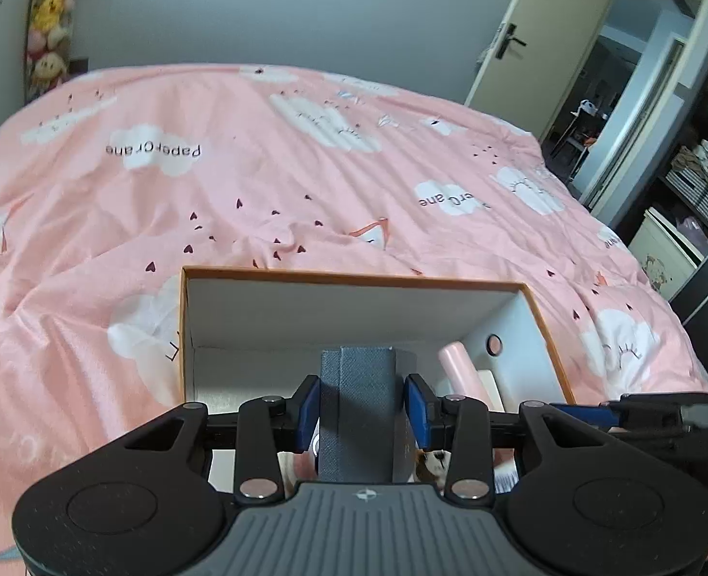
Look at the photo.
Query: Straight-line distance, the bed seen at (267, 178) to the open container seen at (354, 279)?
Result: around 314 millimeters
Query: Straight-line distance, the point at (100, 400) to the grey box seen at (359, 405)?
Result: around 219 millimeters
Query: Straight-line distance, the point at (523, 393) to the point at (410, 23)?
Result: around 2024 millimeters
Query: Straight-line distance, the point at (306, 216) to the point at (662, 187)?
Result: around 2289 millimeters
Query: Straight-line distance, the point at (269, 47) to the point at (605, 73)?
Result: around 4319 millimeters
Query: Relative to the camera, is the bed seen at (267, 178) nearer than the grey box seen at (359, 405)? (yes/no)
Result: no
